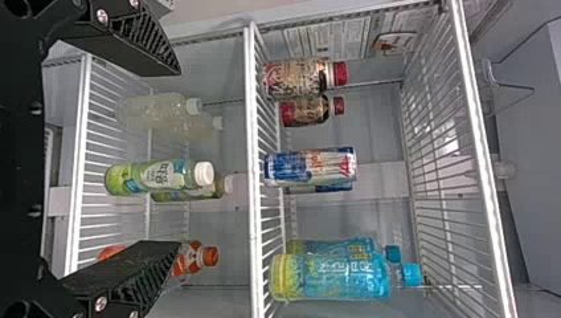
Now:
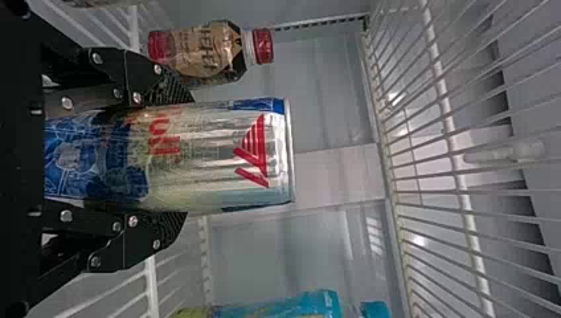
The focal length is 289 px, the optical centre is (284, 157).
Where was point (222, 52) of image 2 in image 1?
[318, 110]
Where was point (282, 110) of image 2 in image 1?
[354, 151]
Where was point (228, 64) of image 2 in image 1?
[320, 116]
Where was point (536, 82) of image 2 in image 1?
[512, 127]
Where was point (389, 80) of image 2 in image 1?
[415, 120]
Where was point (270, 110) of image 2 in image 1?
[348, 152]
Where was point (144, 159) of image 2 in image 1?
[311, 168]
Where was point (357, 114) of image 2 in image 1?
[394, 141]
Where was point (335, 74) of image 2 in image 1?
[380, 114]
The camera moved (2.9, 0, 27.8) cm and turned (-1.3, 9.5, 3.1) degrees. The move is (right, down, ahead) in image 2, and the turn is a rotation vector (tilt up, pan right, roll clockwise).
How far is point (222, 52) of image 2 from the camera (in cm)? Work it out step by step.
Same point in image 1: (318, 110)
Lens distortion: small
Without the rotation = (318, 110) rotated by (1.3, -9.5, -3.1) degrees = (267, 103)
Disparity in y = 103 - 52 = 51 px
Pixels from centre = 103 - 157 = -54 px
Depth = (focal length * move down - pixels from centre * move ahead) / disparity = (289 * 0 - (-54) * 27.8) / 51 = (0 - (-1501.2)) / 51 = 1501.2 / 51 = 29.4 cm
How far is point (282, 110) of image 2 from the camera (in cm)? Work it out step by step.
Same point in image 1: (354, 151)
Lens distortion: small
Without the rotation = (354, 151) rotated by (1.3, -9.5, -3.1) degrees = (304, 142)
Disparity in y = 142 - 110 = 32 px
Pixels from centre = 142 - 157 = -15 px
Depth = (focal length * move down - pixels from centre * move ahead) / disparity = (289 * 0 - (-15) * 27.8) / 32 = (0 - (-417)) / 32 = 417 / 32 = 13.0 cm
